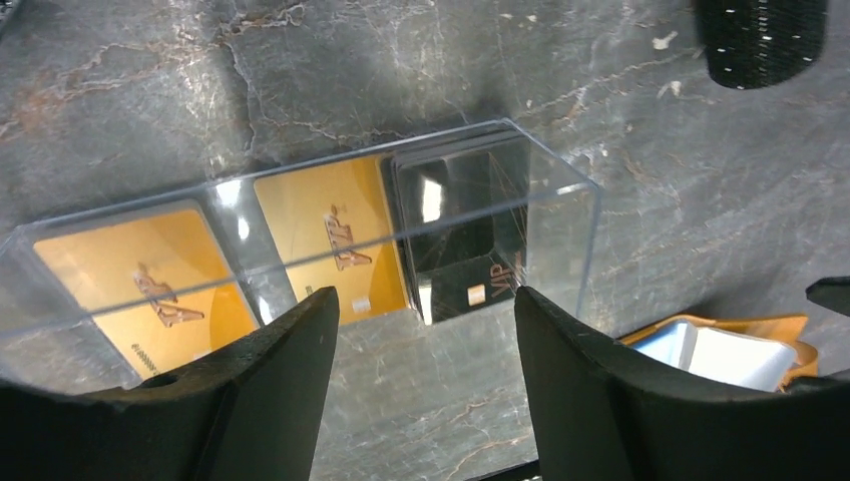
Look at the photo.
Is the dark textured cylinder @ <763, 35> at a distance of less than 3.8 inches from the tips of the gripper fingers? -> No.
